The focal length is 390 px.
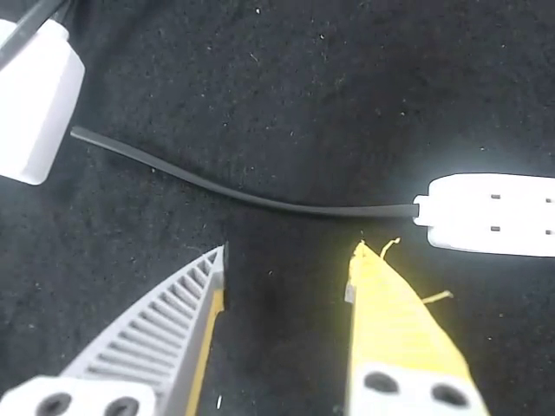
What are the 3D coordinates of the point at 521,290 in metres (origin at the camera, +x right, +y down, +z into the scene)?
(0.106, 0.037, 0.165)

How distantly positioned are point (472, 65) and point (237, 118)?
111 millimetres

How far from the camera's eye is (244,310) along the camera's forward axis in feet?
0.495

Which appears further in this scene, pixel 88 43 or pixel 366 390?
pixel 88 43

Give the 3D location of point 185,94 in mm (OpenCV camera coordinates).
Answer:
(-34, -45, 162)

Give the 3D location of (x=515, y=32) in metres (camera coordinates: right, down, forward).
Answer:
(0.117, -0.081, 0.186)

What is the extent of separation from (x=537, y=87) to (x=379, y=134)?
82mm

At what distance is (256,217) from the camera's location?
157 millimetres

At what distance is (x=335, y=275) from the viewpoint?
0.157 meters

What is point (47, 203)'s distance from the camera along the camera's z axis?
148 mm

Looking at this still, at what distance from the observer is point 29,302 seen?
142 millimetres

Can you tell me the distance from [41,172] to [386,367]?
126 millimetres

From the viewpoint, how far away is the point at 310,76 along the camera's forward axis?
0.170m

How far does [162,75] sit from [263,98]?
0.042 metres

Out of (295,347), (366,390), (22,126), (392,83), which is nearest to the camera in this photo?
(366,390)

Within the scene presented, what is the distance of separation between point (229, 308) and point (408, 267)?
0.243 ft

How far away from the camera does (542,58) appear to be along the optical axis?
18.6 centimetres

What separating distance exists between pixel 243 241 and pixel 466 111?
0.376 feet

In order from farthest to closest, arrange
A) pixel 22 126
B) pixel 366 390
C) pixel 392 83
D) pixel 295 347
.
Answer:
pixel 392 83 > pixel 295 347 > pixel 22 126 > pixel 366 390

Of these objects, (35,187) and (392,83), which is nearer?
(35,187)

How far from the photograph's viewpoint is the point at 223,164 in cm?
15.9

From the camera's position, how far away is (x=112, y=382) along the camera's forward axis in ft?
0.241
